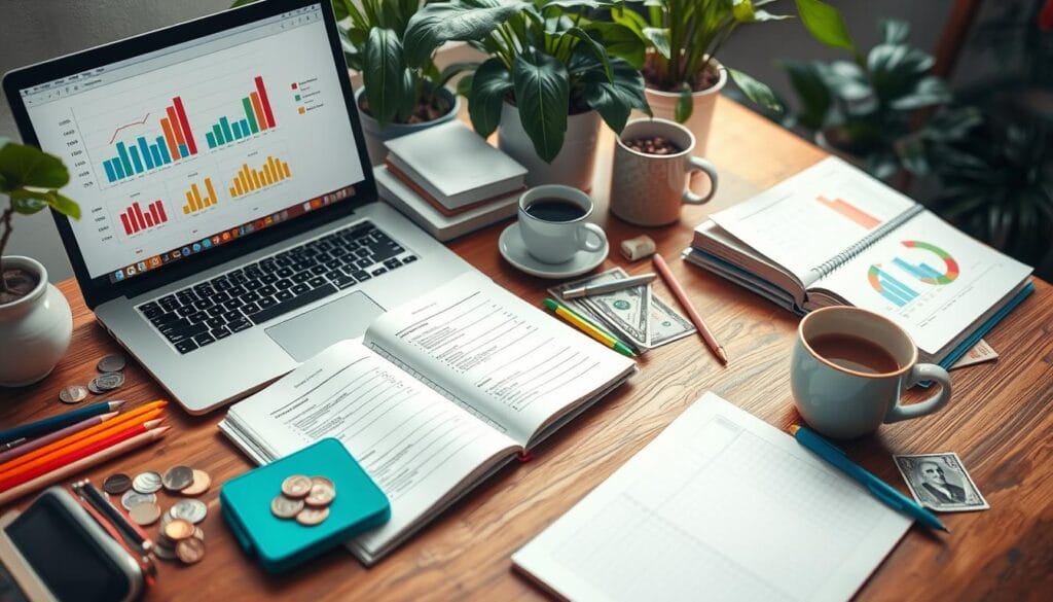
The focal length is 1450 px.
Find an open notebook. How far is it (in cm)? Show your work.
Position in the image: (434, 398)
Edge pixels: (238, 446), (626, 357)
Span in pixels = sqrt((626 - 238)^2 + (446 - 357)^2) = 398 px
Physical span ≈ 29.0 cm
Depth = focal length * physical span / span in pixels = 1450 * 29.0 / 398 = 105.7 cm
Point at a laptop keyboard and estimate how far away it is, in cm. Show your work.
Position in the image: (274, 287)
Edge pixels: (154, 327), (396, 243)
Span in pixels = sqrt((396 - 154)^2 + (327 - 243)^2) = 256 px
Physical span ≈ 20.4 cm
Depth = focal length * physical span / span in pixels = 1450 * 20.4 / 256 = 115.5 cm
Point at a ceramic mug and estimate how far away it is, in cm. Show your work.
Position in the image: (860, 389)
Edge pixels: (792, 361), (950, 393)
Span in pixels = sqrt((950 - 792)^2 + (393 - 361)^2) = 161 px
Physical span ≈ 11.5 cm
Depth = focal length * physical span / span in pixels = 1450 * 11.5 / 161 = 103.6 cm
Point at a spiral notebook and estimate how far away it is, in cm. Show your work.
Position in the image: (862, 258)
Edge pixels: (710, 217), (1019, 299)
Span in pixels = sqrt((1019 - 710)^2 + (299 - 217)^2) = 320 px
Physical span ≈ 26.6 cm
Depth = focal length * physical span / span in pixels = 1450 * 26.6 / 320 = 120.5 cm
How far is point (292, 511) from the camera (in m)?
0.96
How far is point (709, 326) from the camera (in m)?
1.16
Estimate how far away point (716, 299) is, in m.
1.19
